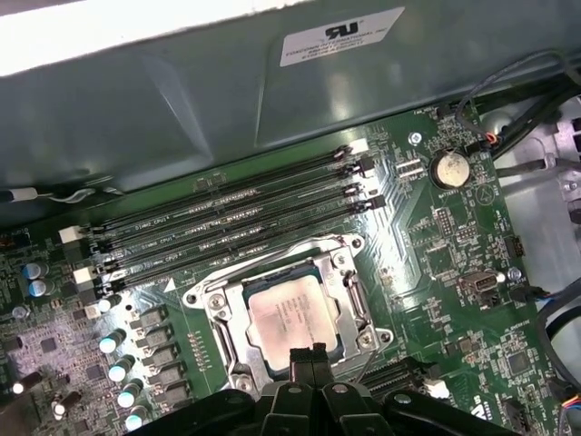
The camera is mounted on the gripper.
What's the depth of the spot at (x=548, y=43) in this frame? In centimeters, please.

Close to 16.4 cm.

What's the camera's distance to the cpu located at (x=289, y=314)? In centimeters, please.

18.9 cm.

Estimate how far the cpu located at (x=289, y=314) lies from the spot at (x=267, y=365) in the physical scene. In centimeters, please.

Looks like 2.9 cm.

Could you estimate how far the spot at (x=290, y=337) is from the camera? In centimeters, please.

The depth is 18.9 cm.

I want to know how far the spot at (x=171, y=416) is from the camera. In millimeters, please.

Somewhere near 87 mm.

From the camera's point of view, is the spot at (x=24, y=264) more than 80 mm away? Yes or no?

yes

